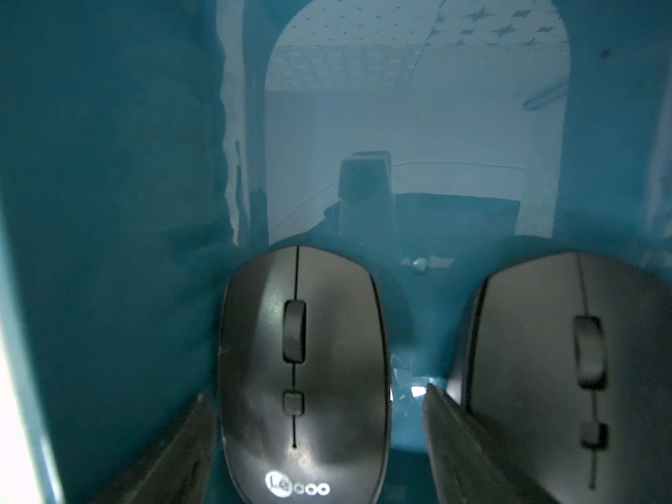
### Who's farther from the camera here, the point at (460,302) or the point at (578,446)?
The point at (460,302).

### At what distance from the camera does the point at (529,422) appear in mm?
About 78 mm.

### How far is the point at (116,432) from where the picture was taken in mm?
About 62 mm.

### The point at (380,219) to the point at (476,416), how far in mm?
About 60 mm.

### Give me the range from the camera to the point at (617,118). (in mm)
About 86 mm.

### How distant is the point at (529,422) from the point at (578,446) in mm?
About 12 mm.

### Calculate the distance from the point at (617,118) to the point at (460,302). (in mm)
About 66 mm.

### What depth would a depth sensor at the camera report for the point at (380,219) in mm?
About 98 mm.

